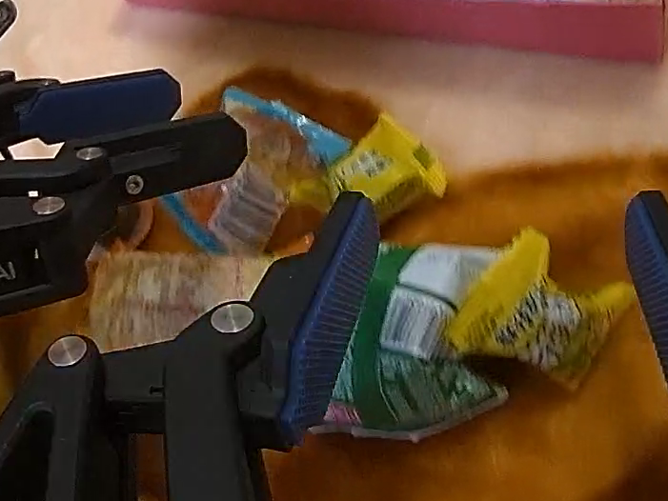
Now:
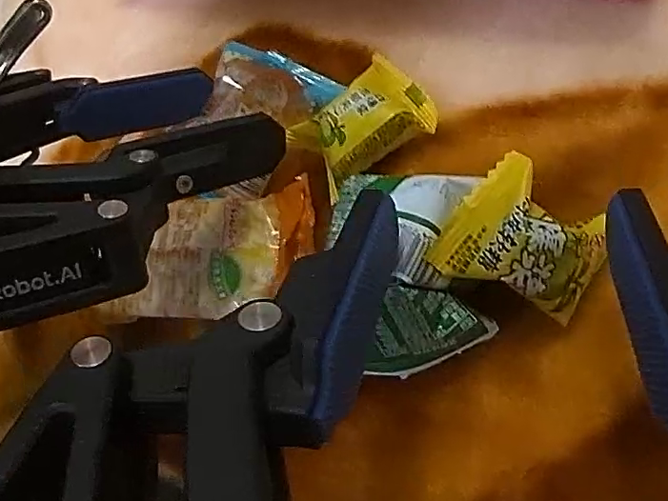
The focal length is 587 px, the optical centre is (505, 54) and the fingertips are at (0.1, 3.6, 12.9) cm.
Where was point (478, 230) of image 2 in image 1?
[495, 308]
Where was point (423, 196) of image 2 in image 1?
[438, 270]
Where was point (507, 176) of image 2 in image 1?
[524, 254]
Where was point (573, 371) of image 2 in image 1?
[581, 429]
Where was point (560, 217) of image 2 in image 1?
[573, 292]
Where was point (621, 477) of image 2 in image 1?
out of view
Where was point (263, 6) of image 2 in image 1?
[261, 47]
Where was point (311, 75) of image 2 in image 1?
[314, 128]
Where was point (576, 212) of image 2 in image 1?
[587, 284]
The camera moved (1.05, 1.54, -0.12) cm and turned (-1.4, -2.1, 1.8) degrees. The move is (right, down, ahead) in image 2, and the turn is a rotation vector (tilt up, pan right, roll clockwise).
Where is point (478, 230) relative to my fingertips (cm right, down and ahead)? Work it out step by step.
In image 1: (495, 308)
Lens distortion: too large to triangulate
Depth ≈ 12.9 cm
Right of the camera = (x - centre x) · depth / focal length = (478 - 505) · 12.9 / 587 = -0.6 cm
Down from the camera = (y - centre y) · depth / focal length = (230 - 54) · 12.9 / 587 = 3.9 cm
Offset = (right, down, depth) - fingertips = (-0.6, 3.9, 12.9) - (0.1, 3.6, 12.9) = (-0.7, 0.3, 0.0) cm
Would closing now pinch that exact spot? yes
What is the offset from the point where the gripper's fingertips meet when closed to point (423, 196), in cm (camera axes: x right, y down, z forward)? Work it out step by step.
In image 1: (438, 270)
Lens distortion: too large to triangulate
Depth ≈ 14.0 cm
Right of the camera = (x - centre x) · depth / focal length = (423 - 505) · 14.0 / 587 = -2.0 cm
Down from the camera = (y - centre y) · depth / focal length = (196 - 54) · 14.0 / 587 = 3.4 cm
Offset = (right, down, depth) - fingertips = (-2.0, 3.4, 14.0) - (0.1, 3.6, 12.9) = (-2.1, -0.2, 1.1) cm
Would closing now pinch that exact spot? maybe
